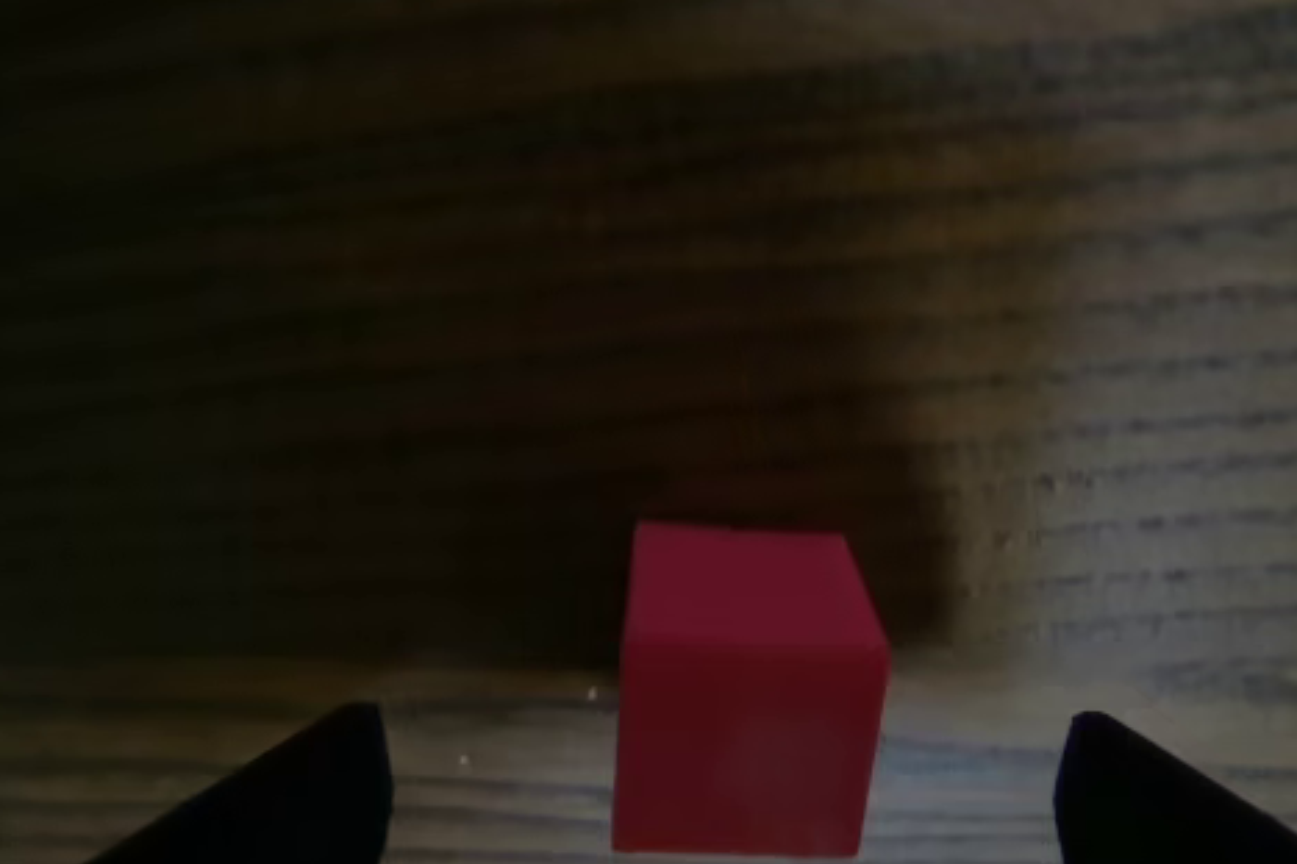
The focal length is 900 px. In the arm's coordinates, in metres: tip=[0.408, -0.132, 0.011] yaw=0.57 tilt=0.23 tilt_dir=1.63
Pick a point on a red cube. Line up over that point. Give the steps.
Red cube: pixel (751, 687)
Where the gripper would land: (712, 766)
Error right in the image ≈ 0.003 m
Error up in the image ≈ 0.014 m
Image right, in the arm's axes = (cos(yaw), sin(yaw)) = (cos(0.57), sin(0.57)) = (0.842, 0.540)
Image up, in the arm's axes = (-sin(yaw), cos(yaw)) = (-0.540, 0.842)
Move = error right × image right + error up × image up = 0.003 × (0.842, 0.540) + 0.014 × (-0.540, 0.842) = (-0.005, 0.013) m
Goal = tip + move = (0.408, -0.132) + (-0.005, 0.013) = (0.403, -0.119) m
Distance to move = √((-0.005)² + 0.013²) = 0.014 m
Lined up already (within 0.02 m)? 0.014 < 0.02, so yes
